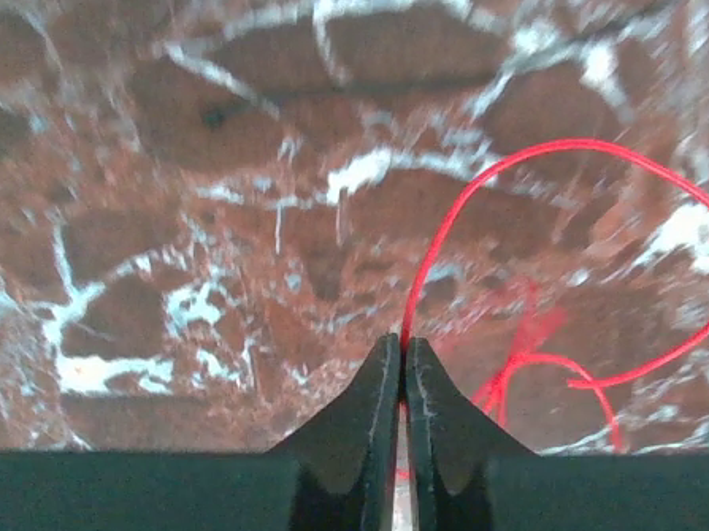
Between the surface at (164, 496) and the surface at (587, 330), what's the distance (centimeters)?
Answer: About 30.1 centimeters
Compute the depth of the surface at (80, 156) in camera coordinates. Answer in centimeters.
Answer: About 28.7 centimeters
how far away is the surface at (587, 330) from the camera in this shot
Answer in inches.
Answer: About 12.0 inches
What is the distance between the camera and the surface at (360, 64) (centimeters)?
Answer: About 29.3 centimeters
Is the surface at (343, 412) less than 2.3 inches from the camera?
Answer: No
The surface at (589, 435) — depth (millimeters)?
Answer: About 308 millimeters
